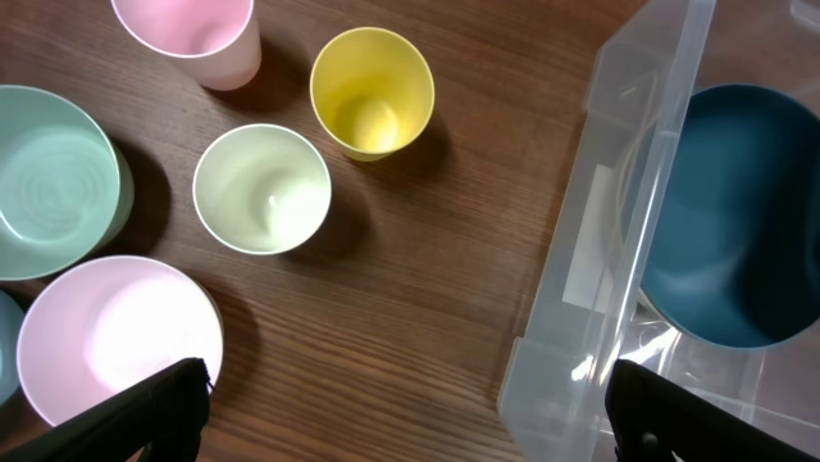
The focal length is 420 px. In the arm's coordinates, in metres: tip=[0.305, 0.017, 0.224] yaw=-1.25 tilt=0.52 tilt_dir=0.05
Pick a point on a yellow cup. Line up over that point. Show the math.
Yellow cup: at (372, 77)
Spot straight below the gripper: (363, 286)
Gap right in the image: about 0.002 m
Gap up in the image: about 0.156 m
Image right, in the arm's axes = (cos(yaw), sin(yaw)) = (cos(-1.25), sin(-1.25)) = (0.315, -0.949)
Image up, in the arm's axes = (-sin(yaw), cos(yaw)) = (0.949, 0.315)
Move = gap right * image right + gap up * image up = 0.002 * (0.315, -0.949) + 0.156 * (0.949, 0.315) = (0.149, 0.047) m
Goal = tip + move = (0.305, 0.017) + (0.149, 0.047) = (0.454, 0.064) m
Length of the move = sqrt(0.149^2 + 0.047^2) = 0.156 m
Lined up before moving (within 0.02 m)? 0.156 >= 0.02, so no
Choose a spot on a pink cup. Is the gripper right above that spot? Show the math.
Pink cup: at (200, 32)
Spot straight below the gripper: (363, 286)
Gap right in the image: about -0.129 m
Gap up in the image: about 0.193 m
Image right, in the arm's axes = (cos(yaw), sin(yaw)) = (cos(-1.25), sin(-1.25)) = (0.315, -0.949)
Image up, in the arm's axes = (-sin(yaw), cos(yaw)) = (0.949, 0.315)
Move = gap right * image right + gap up * image up = -0.129 * (0.315, -0.949) + 0.193 * (0.949, 0.315) = (0.143, 0.183) m
Goal = tip + move = (0.305, 0.017) + (0.143, 0.183) = (0.448, 0.200) m
Length of the move = sqrt(0.143^2 + 0.183^2) = 0.232 m
Lined up (within 0.02 m)? 0.232 >= 0.02, so no
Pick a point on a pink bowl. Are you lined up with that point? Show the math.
Pink bowl: at (123, 316)
Spot straight below the gripper: (363, 286)
Gap right in the image: about -0.175 m
Gap up in the image: about -0.023 m
Image right, in the arm's axes = (cos(yaw), sin(yaw)) = (cos(-1.25), sin(-1.25)) = (0.315, -0.949)
Image up, in the arm's axes = (-sin(yaw), cos(yaw)) = (0.949, 0.315)
Move = gap right * image right + gap up * image up = -0.175 * (0.315, -0.949) + (-0.023) * (0.949, 0.315) = (-0.077, 0.159) m
Goal = tip + move = (0.305, 0.017) + (-0.077, 0.159) = (0.228, 0.176) m
Length of the move = sqrt((-0.077)^2 + 0.159^2) = 0.177 m
Lined up (within 0.02 m)? 0.177 >= 0.02, so no
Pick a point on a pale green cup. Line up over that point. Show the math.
Pale green cup: at (67, 184)
Spot straight below the gripper: (363, 286)
Gap right in the image: about -0.217 m
Gap up in the image: about 0.073 m
Image right, in the arm's axes = (cos(yaw), sin(yaw)) = (cos(-1.25), sin(-1.25)) = (0.315, -0.949)
Image up, in the arm's axes = (-sin(yaw), cos(yaw)) = (0.949, 0.315)
Move = gap right * image right + gap up * image up = -0.217 * (0.315, -0.949) + 0.073 * (0.949, 0.315) = (0.001, 0.229) m
Goal = tip + move = (0.305, 0.017) + (0.001, 0.229) = (0.306, 0.246) m
Length of the move = sqrt(0.001^2 + 0.229^2) = 0.229 m
Lined up before moving (within 0.02 m)? 0.229 >= 0.02, so no
